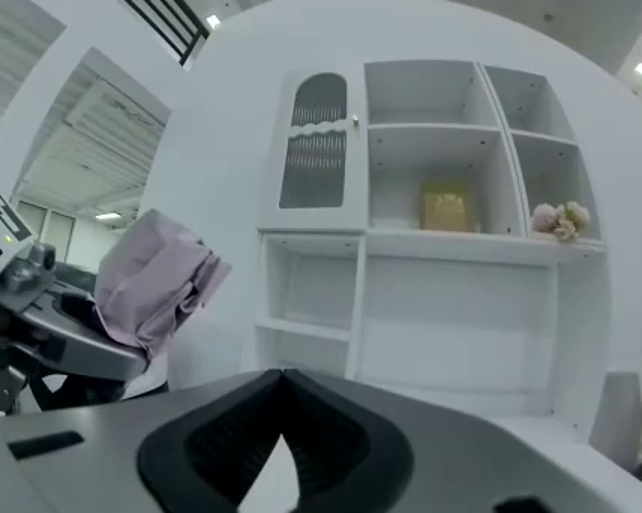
I want the one farther from the camera, the surface at (467, 176) or the surface at (251, 185). Return JSON. -> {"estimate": "surface at (251, 185)"}
Quick one: depth of the surface at (105, 219) in mm? Return JSON. -> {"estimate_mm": 4317}
Estimate the camera's range to the surface at (360, 411). [mm] Return JSON. -> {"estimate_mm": 70}
Give me the depth of the surface at (252, 117). [mm] Return JSON. -> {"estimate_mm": 1061}
Estimate the real-world distance between the surface at (378, 138) and the surface at (359, 144). [mm] Return JSON. -> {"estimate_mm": 101}
